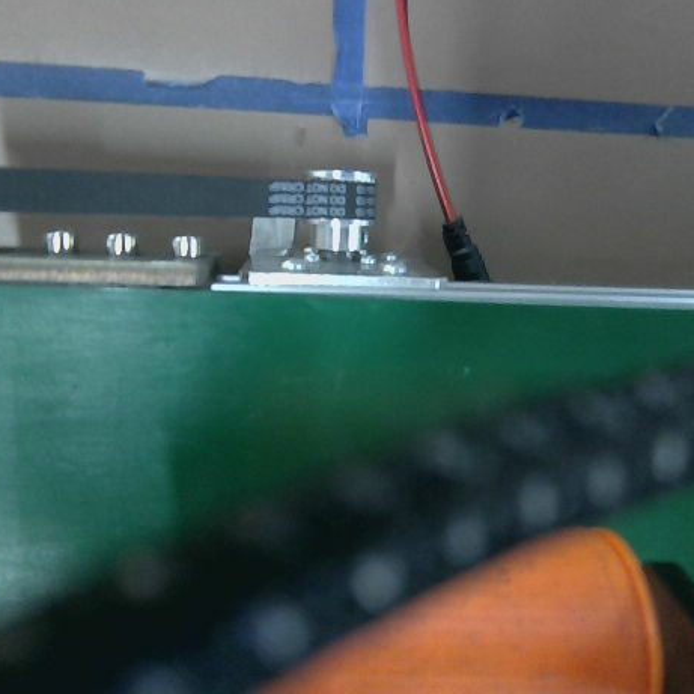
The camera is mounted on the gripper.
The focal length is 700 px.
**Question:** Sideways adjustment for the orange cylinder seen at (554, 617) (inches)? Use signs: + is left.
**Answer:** -0.9

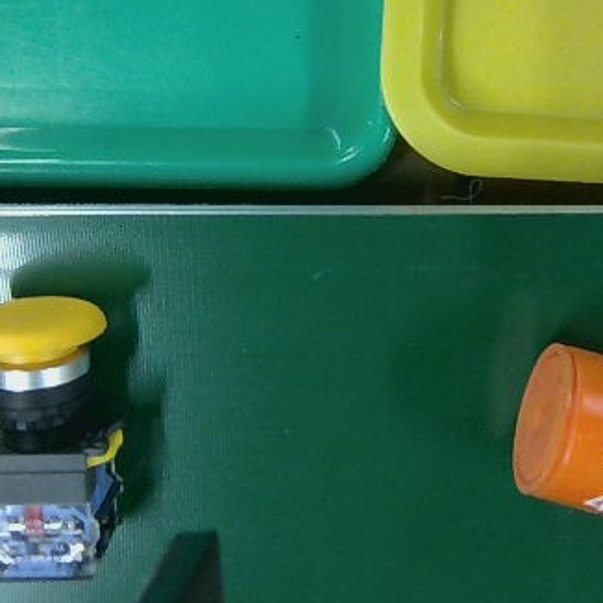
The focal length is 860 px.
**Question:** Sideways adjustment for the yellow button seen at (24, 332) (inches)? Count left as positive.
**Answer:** +4.7

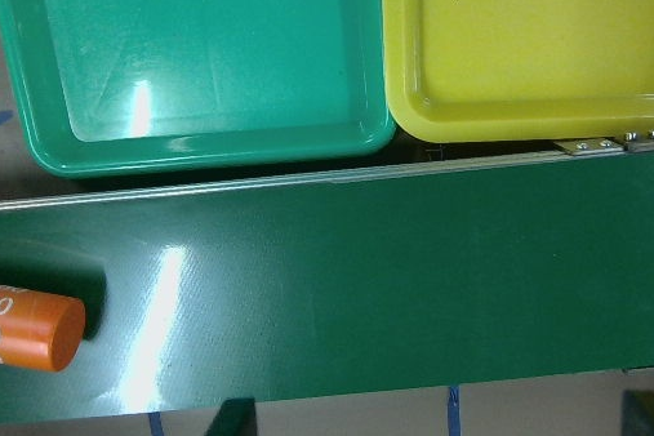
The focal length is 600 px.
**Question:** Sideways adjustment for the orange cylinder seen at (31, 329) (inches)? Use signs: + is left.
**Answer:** +8.9

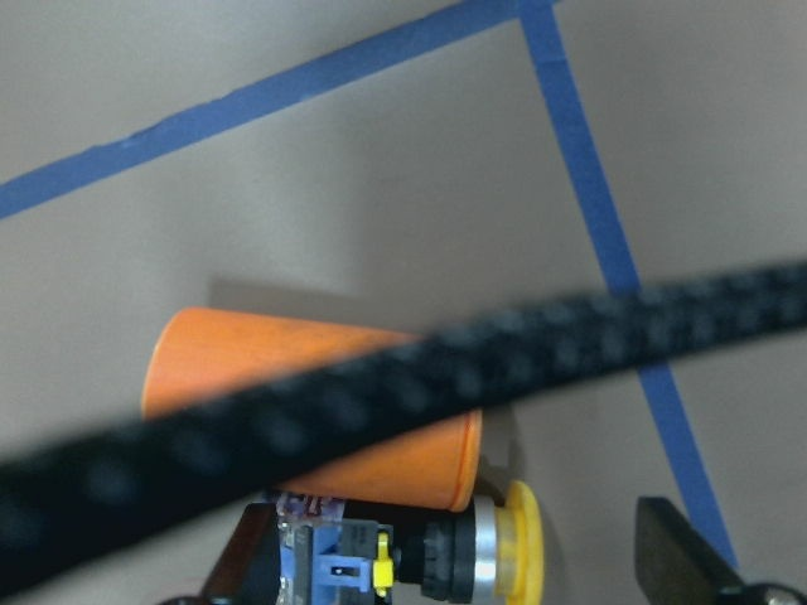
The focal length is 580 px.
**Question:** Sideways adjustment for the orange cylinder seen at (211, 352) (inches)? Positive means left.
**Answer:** +2.4

